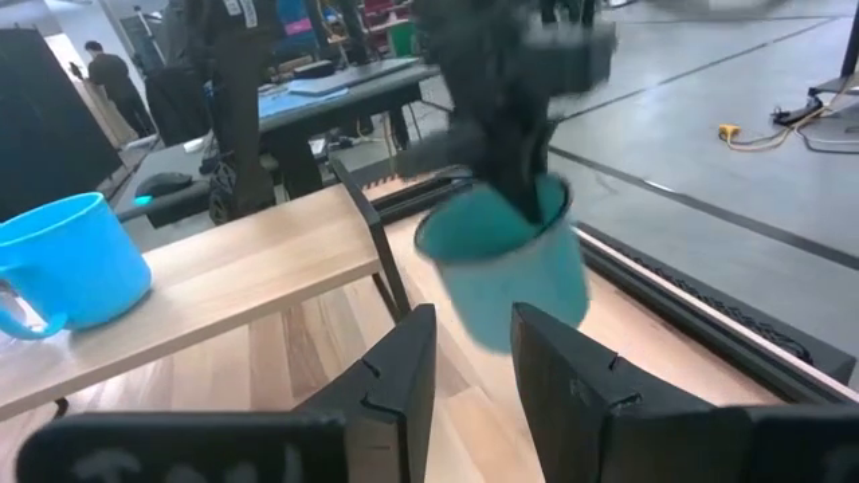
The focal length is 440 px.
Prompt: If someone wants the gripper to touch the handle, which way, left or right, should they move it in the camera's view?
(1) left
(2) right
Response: (1) left

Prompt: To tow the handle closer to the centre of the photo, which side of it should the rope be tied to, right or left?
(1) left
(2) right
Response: (2) right

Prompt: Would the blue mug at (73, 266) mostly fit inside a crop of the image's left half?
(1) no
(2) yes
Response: (2) yes

